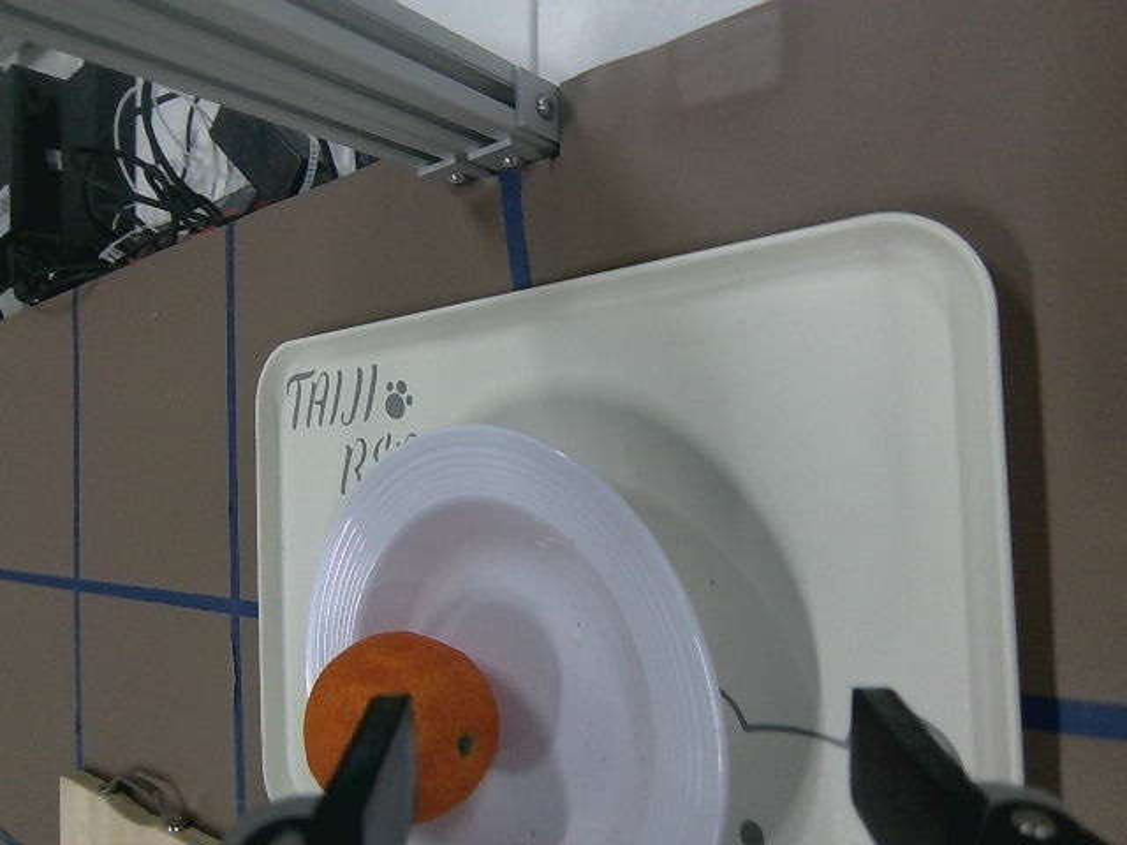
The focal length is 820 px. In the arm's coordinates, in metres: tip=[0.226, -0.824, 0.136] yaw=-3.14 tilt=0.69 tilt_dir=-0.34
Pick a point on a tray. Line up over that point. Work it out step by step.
Tray: at (883, 389)
Going straight down, the gripper lands at: (856, 630)
Error right in the picture ~ 0.014 m
Error up in the picture ~ 0.076 m
Picture right, in the arm's axes = (cos(yaw), sin(yaw)) = (cos(-3.14), sin(-3.14)) = (-1.000, -0.002)
Picture up, in the arm's axes = (-sin(yaw), cos(yaw)) = (0.002, -1.000)
Move = error right * picture right + error up * picture up = 0.014 * (-1.000, -0.002) + 0.076 * (0.002, -1.000) = (-0.014, -0.076) m
Target = tip + move = (0.226, -0.824) + (-0.014, -0.076) = (0.212, -0.900) m
Length of the move = sqrt((-0.014)**2 + (-0.076)**2) = 0.077 m
Already lined up (within 0.02 m)? 0.077 >= 0.02, so no
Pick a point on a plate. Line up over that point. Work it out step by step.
Plate: at (583, 564)
Going straight down, the gripper lands at: (856, 630)
Error right in the picture ~ -0.101 m
Error up in the picture ~ 0.019 m
Picture right, in the arm's axes = (cos(yaw), sin(yaw)) = (cos(-3.14), sin(-3.14)) = (-1.000, -0.002)
Picture up, in the arm's axes = (-sin(yaw), cos(yaw)) = (0.002, -1.000)
Move = error right * picture right + error up * picture up = -0.101 * (-1.000, -0.002) + 0.019 * (0.002, -1.000) = (0.101, -0.019) m
Target = tip + move = (0.226, -0.824) + (0.101, -0.019) = (0.327, -0.843) m
Length of the move = sqrt(0.101**2 + (-0.019)**2) = 0.103 m
Already lined up (within 0.02 m)? 0.103 >= 0.02, so no
